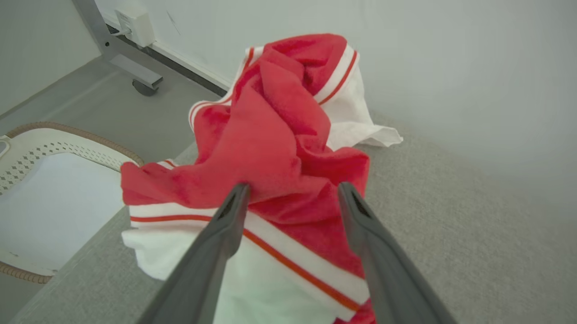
> Between the white basket at <54, 180> and pixel <479, 39>, what's the distance in m?
0.728
> the depth at the white basket at <54, 180> in m?
0.407
> How do pixel <156, 247> and pixel <205, 255> compare, which is closer to the camera?
pixel <205, 255>
> Distance from camera to pixel <463, 63>: does it exceed 0.5m?
No
